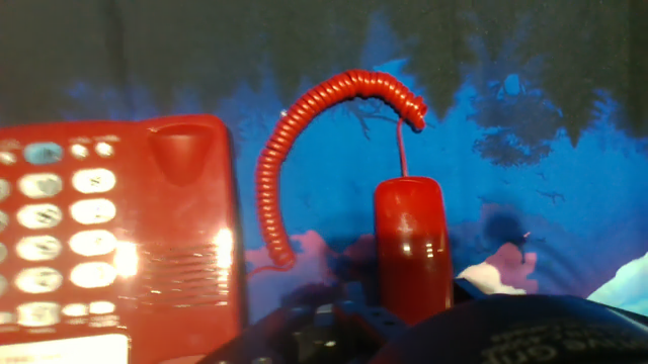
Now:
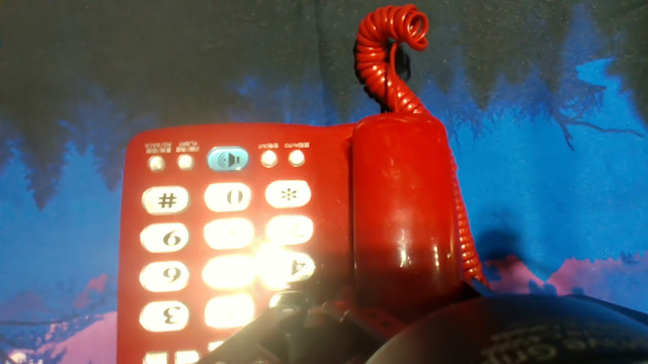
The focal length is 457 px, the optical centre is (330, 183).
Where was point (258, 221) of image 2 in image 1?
[66, 205]
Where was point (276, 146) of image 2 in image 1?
[86, 140]
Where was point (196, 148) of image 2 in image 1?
[16, 144]
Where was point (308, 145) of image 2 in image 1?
[115, 139]
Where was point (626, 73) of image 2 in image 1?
[419, 72]
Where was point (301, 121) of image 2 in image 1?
[124, 118]
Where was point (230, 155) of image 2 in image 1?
[45, 150]
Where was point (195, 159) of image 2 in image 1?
[15, 154]
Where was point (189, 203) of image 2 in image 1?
[8, 191]
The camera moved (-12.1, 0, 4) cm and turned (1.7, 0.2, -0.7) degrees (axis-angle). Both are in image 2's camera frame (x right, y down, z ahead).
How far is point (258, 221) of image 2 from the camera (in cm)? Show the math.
In image 1: (66, 205)
Lens distortion: small
Corrected for the turn = (66, 205) rotated by (-1.7, -0.2, 0.7) degrees = (63, 215)
Disparity in x = 63 − 258 = -195 px
Pixels from centre = 63 − 330 = -267 px
Depth = (focal length × move right − pixels from centre × move ahead) ÷ disparity = (457 × (-12.1) − (-267) × 4) ÷ (-195) = (-5529.7 − (-1068)) ÷ (-195) = -4461.7 ÷ (-195) = 22.9 cm
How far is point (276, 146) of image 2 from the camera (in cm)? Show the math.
In image 1: (86, 140)
Lens distortion: small
Corrected for the turn = (86, 140) rotated by (-1.7, -0.2, 0.7) degrees = (85, 151)
Disparity in x = 85 − 276 = -191 px
Pixels from centre = 85 − 330 = -245 px
Depth = (focal length × move right − pixels from centre × move ahead) ÷ disparity = (457 × (-12.1) − (-245) × 4) ÷ (-191) = (-5529.7 − (-980)) ÷ (-191) = -4549.7 ÷ (-191) = 23.8 cm
